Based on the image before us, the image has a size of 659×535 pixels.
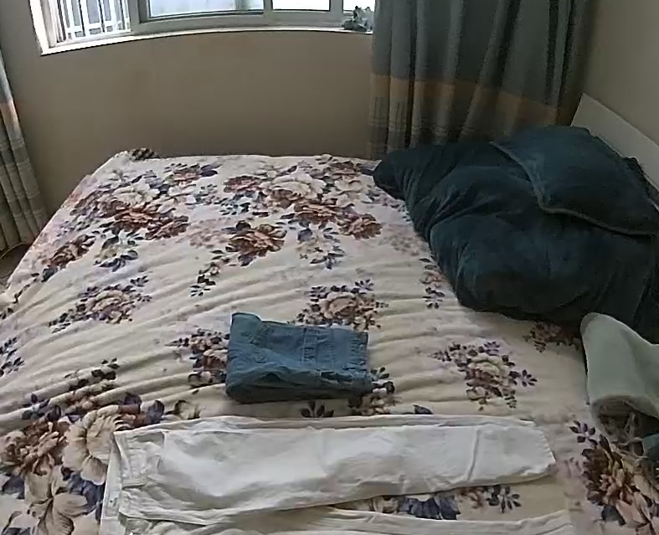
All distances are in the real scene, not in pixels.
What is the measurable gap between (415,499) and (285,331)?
1.505 ft

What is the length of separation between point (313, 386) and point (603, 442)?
656 mm

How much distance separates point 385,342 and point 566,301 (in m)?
0.494

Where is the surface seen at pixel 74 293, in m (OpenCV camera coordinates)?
(-0.668, 0.046, 1.241)

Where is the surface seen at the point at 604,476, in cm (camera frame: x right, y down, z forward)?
(59.0, 38.5, 89.3)

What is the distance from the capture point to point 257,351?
3.390 feet

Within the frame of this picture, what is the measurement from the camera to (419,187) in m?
1.624

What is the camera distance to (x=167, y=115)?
2.099m

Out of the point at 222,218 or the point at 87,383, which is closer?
the point at 87,383

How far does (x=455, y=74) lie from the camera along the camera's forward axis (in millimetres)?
1937

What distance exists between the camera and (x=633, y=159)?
1.481m

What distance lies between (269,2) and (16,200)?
4.823 ft

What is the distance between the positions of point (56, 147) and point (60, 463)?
1812 millimetres

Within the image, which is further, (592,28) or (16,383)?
(592,28)

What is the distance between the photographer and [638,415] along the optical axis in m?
0.988

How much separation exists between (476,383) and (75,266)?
1.108 metres

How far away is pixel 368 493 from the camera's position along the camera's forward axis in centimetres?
82.0

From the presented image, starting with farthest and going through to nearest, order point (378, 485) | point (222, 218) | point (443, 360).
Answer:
point (222, 218) → point (443, 360) → point (378, 485)

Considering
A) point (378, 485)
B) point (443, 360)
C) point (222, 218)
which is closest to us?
point (378, 485)

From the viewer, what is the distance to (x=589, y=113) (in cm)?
181.9

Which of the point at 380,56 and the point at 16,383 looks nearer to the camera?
the point at 16,383

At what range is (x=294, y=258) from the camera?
55.62 inches

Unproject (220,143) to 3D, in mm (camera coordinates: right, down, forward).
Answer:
(-454, -558, 2184)
